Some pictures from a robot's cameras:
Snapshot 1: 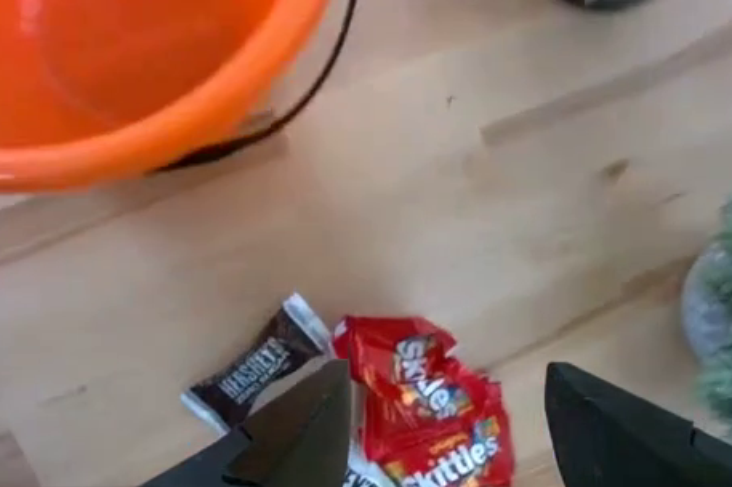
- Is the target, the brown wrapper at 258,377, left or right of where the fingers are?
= left
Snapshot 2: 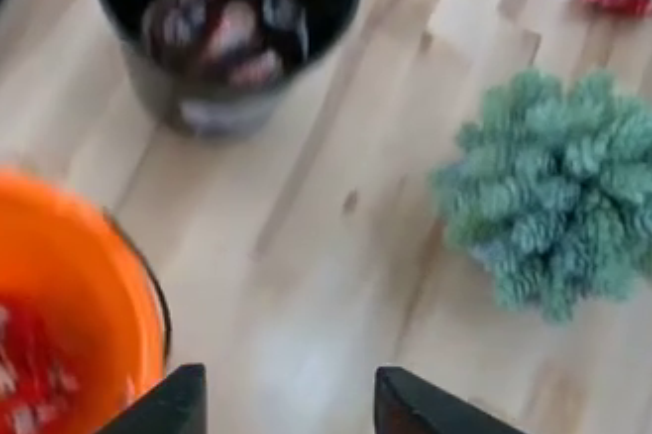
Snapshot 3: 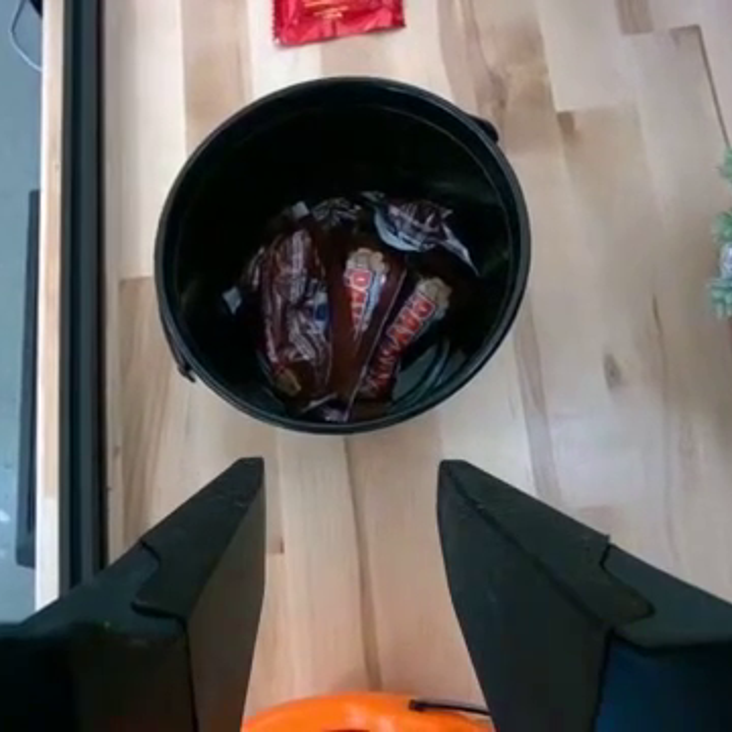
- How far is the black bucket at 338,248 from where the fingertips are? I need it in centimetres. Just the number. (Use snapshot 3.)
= 22.8
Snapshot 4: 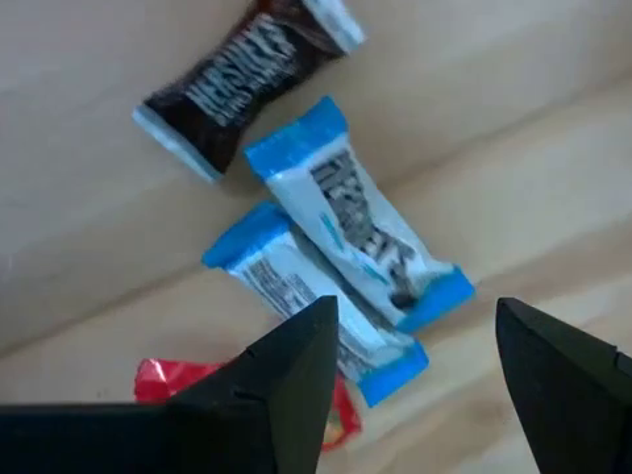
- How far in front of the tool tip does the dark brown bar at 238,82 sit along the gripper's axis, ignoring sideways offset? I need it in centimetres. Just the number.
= 3.8
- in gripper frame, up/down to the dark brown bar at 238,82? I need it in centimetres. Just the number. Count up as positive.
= 5.7
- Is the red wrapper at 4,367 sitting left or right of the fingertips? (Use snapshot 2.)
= left
